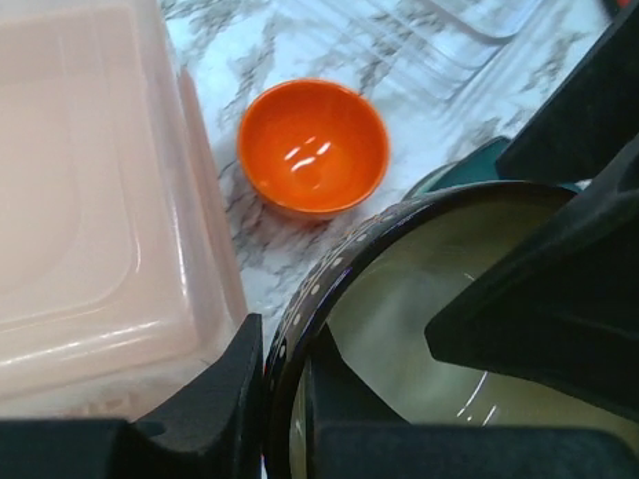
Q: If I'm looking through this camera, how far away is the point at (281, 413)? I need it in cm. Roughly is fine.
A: Around 11 cm
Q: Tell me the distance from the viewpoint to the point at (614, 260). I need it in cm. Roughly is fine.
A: Around 10 cm
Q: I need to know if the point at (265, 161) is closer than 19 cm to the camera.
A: No
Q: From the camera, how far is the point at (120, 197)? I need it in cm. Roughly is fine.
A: Around 20 cm
